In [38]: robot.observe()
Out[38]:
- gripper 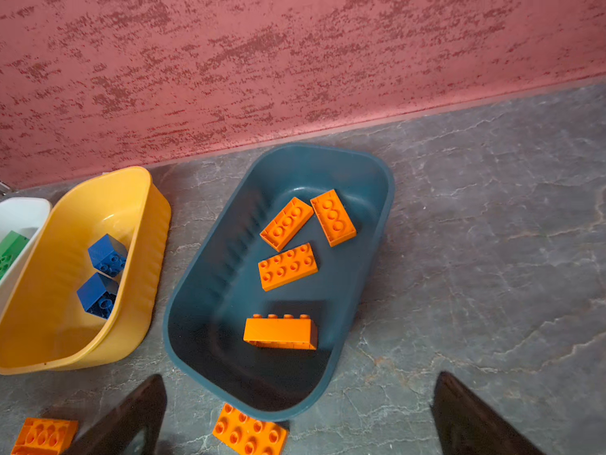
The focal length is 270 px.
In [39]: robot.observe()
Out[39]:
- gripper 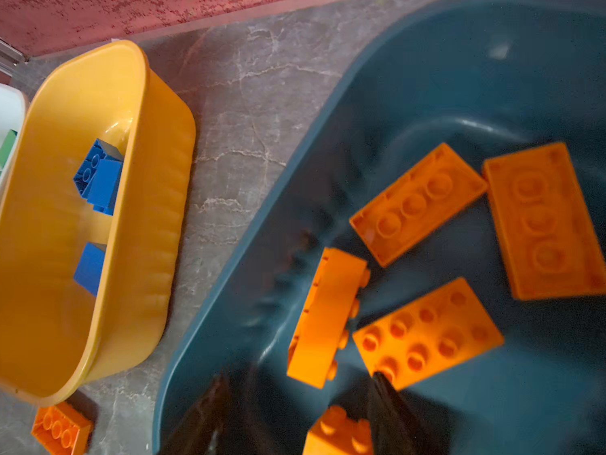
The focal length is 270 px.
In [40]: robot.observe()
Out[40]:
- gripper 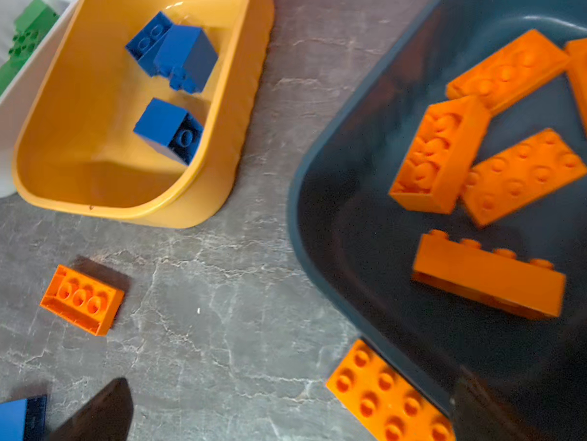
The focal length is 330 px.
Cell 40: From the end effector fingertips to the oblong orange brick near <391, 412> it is 110 millimetres.
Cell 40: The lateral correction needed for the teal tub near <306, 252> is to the right.
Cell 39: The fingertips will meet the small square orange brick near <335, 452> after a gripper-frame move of 20 millimetres right, 52 millimetres down and 8 millimetres forward.
